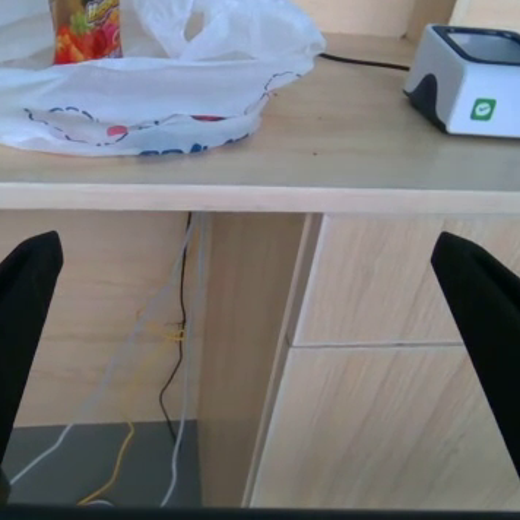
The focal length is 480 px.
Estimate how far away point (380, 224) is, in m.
0.335
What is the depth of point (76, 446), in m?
1.121
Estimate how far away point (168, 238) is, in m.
0.860
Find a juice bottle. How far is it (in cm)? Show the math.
Pixel: (94, 35)
Endpoints: (56, 29), (119, 26)
Size in the image = √((119 - 56)² + (29 - 26)²) = 63 px
Actual size ≈ 5.0 cm
Depth = focal length · actual size / size in the image = 480 · 5.0 / 63 = 38.1 cm
